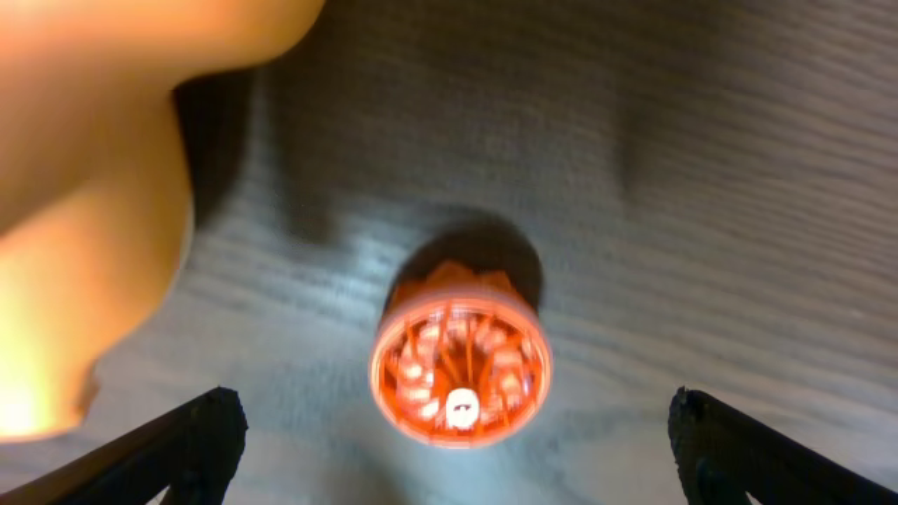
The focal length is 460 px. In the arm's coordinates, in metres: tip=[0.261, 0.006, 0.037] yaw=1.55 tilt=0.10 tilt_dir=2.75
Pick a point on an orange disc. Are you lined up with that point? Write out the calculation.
Orange disc: at (459, 371)
Spot straight below the gripper: (446, 344)
Gap right in the picture ≈ 0.003 m
Gap up in the picture ≈ -0.008 m
Picture right, in the arm's axes = (cos(yaw), sin(yaw)) = (cos(1.55), sin(1.55)) = (0.021, 1.000)
Picture up, in the arm's axes = (-sin(yaw), cos(yaw)) = (-1.000, 0.021)
Move = gap right * picture right + gap up * picture up = 0.003 * (0.021, 1.000) + (-0.008) * (-1.000, 0.021) = (0.008, 0.003) m
New position = tip + move = (0.261, 0.006) + (0.008, 0.003) = (0.269, 0.009) m
Length of the move = sqrt(0.008^2 + 0.003^2) = 0.009 m
Lined up (within 0.02 m)? 0.009 < 0.02, so yes
